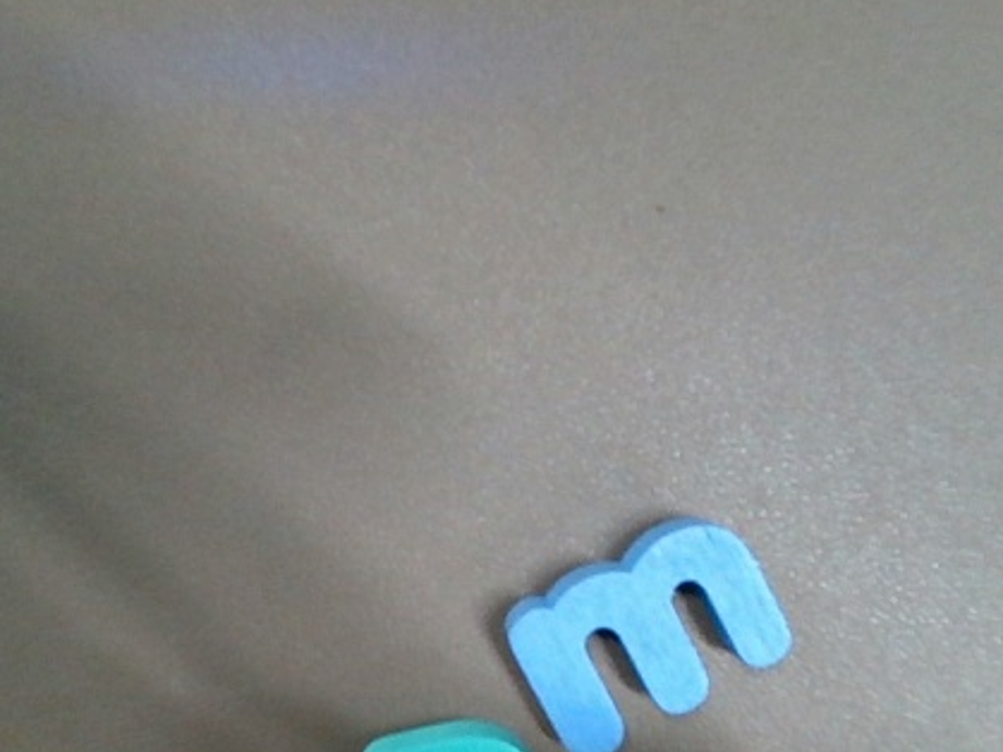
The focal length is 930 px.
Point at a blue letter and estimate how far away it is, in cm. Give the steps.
Position in the image: (623, 597)
Endpoints: (610, 564), (691, 710)
Span in pixels = √((691 − 610)² + (710 − 564)²) = 167 px
True span ≈ 2.5 cm
Depth = focal length × true span / span in pixels = 930 × 2.5 / 167 = 13.9 cm
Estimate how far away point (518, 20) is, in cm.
13.4
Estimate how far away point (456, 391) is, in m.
0.136
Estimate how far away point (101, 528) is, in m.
0.134
